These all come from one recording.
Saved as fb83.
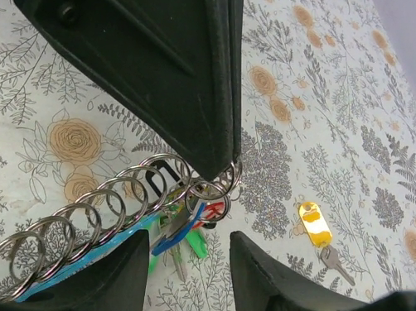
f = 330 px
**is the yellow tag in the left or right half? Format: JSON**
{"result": "right"}

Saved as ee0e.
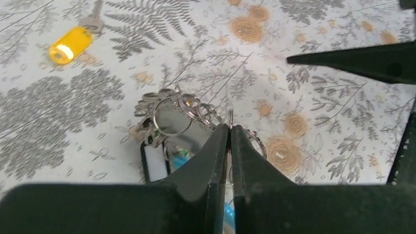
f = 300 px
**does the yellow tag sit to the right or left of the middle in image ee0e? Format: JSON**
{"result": "left"}

